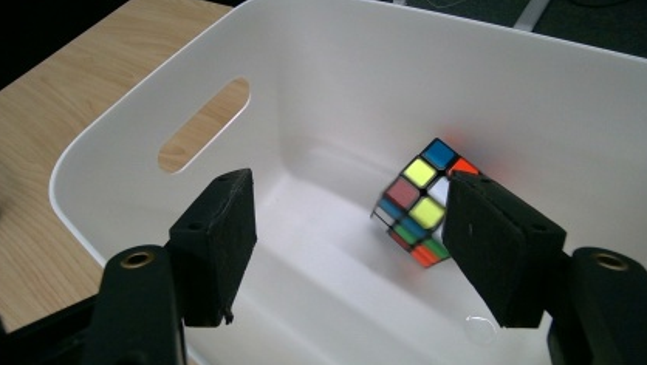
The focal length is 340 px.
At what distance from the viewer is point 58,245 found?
312 millimetres

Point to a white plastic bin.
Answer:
(383,73)

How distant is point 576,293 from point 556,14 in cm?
177.0

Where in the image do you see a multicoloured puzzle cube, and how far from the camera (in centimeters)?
[417, 201], 21.3 centimeters

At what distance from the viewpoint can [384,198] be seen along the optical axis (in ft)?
0.749

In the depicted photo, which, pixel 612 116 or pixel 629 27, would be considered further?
pixel 629 27

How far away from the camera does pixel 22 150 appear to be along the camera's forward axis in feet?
1.293

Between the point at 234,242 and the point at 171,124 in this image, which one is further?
the point at 171,124

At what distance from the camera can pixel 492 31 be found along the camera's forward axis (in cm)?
16.4

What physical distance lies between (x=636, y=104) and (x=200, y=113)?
1.200 feet

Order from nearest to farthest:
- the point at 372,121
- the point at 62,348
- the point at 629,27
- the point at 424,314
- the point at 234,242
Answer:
the point at 62,348, the point at 234,242, the point at 424,314, the point at 372,121, the point at 629,27

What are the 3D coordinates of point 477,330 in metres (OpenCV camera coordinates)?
(0.102, 0.098, 0.221)

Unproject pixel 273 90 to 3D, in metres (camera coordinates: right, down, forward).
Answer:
(-0.039, -0.071, 0.258)

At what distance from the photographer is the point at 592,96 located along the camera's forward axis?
157mm

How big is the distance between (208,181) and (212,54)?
0.087 meters

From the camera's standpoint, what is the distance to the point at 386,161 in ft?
0.933

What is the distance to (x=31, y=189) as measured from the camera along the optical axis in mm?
357

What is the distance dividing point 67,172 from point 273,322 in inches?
6.35

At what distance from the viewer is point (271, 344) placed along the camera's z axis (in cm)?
23.6
